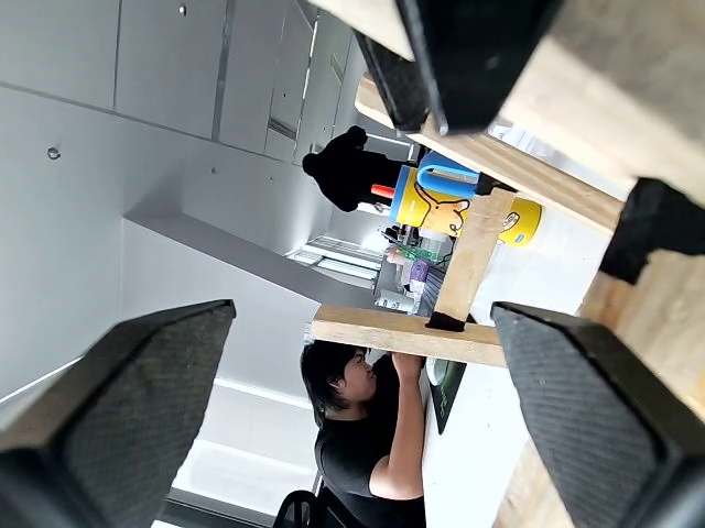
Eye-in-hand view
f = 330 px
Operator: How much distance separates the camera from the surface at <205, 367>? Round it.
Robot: roughly 8 cm
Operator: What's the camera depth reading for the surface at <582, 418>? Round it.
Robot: roughly 6 cm
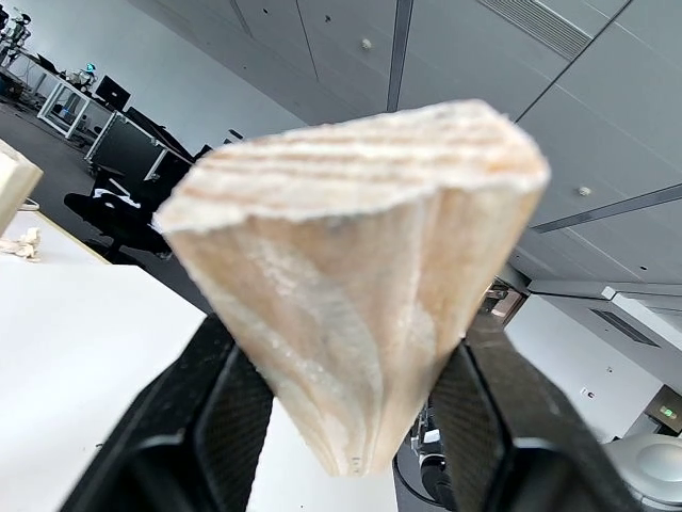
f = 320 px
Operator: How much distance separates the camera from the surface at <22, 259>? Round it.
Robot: roughly 49 cm
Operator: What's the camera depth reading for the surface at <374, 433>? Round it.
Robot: roughly 8 cm
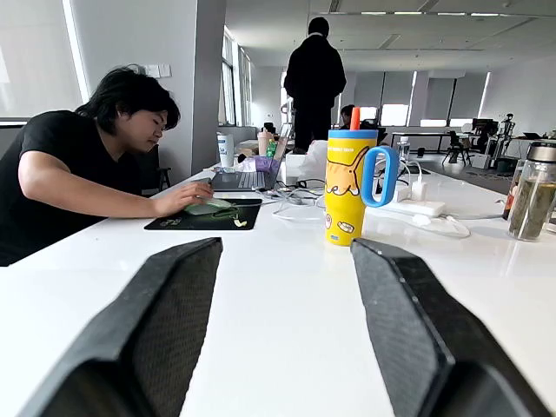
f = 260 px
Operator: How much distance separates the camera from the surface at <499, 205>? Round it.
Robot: roughly 76 cm
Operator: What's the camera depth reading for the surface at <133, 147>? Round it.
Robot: roughly 85 cm
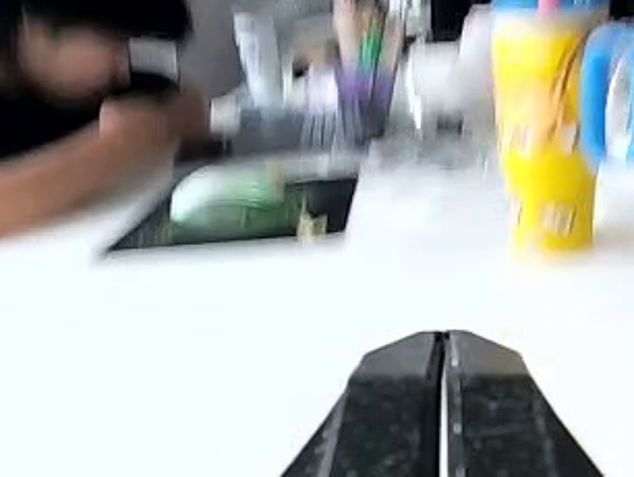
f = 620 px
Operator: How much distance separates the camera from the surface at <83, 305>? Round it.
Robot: roughly 56 cm
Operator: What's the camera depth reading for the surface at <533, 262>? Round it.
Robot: roughly 51 cm
